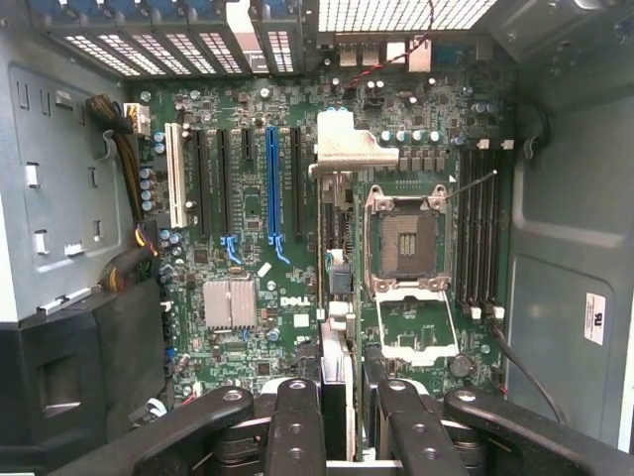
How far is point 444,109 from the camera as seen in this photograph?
1.077 feet

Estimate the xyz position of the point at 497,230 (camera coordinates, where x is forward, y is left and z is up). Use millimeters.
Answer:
(340, -159, 11)

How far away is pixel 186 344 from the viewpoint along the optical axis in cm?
35.4

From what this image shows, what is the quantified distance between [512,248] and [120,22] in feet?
1.097

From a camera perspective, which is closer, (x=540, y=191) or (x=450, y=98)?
(x=540, y=191)

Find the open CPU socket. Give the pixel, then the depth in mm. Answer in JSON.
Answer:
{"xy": [408, 239], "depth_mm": 341}

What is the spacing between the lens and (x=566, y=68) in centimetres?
26.6

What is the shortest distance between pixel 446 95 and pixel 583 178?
12.8cm

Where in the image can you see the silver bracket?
[349, 151]

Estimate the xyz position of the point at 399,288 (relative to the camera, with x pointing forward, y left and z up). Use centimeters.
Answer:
(34.2, -7.3, -3.9)

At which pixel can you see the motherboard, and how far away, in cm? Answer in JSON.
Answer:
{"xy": [249, 328], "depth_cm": 35.0}

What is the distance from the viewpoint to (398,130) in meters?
0.330

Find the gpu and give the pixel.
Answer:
[329,298]

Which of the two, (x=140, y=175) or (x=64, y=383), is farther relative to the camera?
(x=140, y=175)

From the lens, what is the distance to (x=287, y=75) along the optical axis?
323mm

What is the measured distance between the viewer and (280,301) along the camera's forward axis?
350 mm

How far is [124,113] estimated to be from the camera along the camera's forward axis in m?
0.323

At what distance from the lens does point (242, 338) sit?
35.3 cm

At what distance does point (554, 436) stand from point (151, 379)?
0.966ft

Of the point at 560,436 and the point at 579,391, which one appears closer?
the point at 560,436

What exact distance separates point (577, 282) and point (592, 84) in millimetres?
127
